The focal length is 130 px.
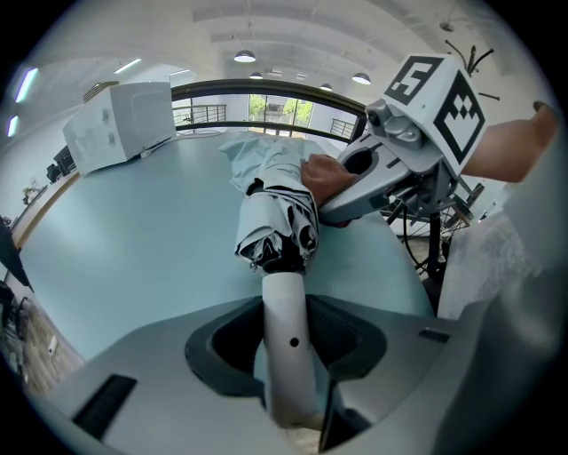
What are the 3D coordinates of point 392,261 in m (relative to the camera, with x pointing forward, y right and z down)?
(0.157, 0.155, 0.045)

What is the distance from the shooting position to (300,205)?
0.334 ft

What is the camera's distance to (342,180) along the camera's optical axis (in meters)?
0.129

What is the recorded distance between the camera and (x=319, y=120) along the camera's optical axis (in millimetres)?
3964

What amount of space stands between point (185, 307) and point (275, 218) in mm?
107

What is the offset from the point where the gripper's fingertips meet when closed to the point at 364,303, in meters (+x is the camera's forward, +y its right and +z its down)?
(0.005, 0.075, 0.022)

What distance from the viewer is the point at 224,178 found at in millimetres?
231

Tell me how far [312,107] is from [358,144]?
5.564 meters

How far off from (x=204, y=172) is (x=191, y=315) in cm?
25.7

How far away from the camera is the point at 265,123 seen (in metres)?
0.627

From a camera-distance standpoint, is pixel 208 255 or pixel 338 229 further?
pixel 338 229

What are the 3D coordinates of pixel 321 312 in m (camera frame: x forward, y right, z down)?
(0.074, 0.024, 0.051)

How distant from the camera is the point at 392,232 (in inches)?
7.92

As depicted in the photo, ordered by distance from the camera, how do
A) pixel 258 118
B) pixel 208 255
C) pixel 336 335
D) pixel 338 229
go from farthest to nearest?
pixel 258 118 → pixel 338 229 → pixel 208 255 → pixel 336 335

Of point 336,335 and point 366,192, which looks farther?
point 366,192

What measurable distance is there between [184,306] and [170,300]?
0.015 metres

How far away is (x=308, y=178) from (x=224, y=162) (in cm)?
24.2

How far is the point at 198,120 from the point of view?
3.106 m

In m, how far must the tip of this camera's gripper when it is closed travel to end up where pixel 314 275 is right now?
0.032

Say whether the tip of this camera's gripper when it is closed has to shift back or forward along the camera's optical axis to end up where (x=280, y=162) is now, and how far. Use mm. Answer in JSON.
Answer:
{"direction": "forward", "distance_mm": 31}

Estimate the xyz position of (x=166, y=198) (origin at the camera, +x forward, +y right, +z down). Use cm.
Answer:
(17.3, -18.9, -5.1)

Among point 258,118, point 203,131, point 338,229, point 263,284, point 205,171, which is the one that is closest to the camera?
point 263,284

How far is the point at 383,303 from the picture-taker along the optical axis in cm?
11.5

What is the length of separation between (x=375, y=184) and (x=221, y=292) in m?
0.167

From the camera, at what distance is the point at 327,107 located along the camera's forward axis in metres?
3.658

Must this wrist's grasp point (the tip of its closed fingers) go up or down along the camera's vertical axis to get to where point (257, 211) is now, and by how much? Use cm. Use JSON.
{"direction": "up", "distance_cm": 6.8}

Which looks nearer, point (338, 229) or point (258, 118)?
point (338, 229)
